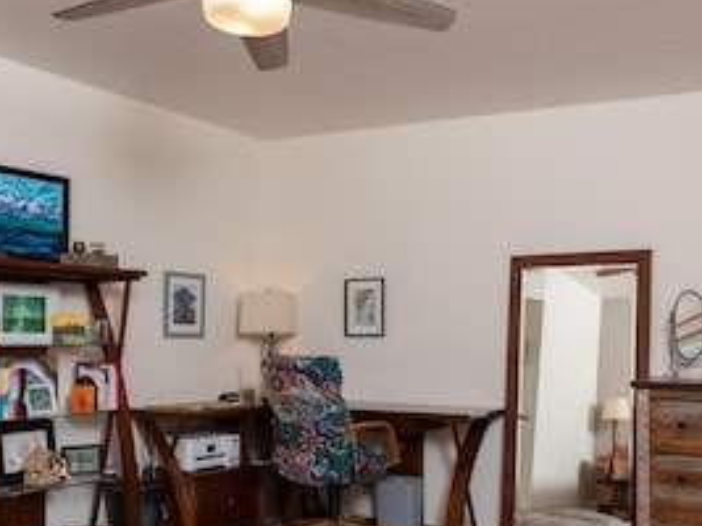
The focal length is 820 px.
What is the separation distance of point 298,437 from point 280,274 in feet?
5.39

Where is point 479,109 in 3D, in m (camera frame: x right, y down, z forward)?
(0.76, -0.87, 4.85)

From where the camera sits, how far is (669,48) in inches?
148

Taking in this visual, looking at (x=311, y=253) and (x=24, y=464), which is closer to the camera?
(x=24, y=464)

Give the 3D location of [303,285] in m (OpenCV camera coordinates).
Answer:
(-0.31, 0.17, 5.60)

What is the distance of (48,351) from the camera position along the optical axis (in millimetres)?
4309

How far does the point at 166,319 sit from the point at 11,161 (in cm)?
125

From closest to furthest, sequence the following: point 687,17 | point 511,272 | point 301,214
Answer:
point 687,17
point 511,272
point 301,214

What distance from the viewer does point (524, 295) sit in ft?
15.5

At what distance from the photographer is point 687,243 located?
4.27 m

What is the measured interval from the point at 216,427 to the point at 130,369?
63 centimetres

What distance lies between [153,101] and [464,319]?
7.18ft

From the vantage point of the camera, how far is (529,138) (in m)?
4.81

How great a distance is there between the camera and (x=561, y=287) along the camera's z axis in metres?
4.62

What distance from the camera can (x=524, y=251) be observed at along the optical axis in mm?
4768

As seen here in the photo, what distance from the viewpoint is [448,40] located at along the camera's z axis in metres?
3.80

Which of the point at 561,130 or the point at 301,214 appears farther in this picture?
the point at 301,214

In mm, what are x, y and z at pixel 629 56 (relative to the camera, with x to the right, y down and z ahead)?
(1300, -941, 3871)

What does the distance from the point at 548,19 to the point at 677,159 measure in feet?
4.34

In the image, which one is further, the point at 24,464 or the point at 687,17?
the point at 24,464

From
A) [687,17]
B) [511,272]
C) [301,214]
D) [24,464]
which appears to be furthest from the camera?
[301,214]

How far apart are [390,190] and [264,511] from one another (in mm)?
2168

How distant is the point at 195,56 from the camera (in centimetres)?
411
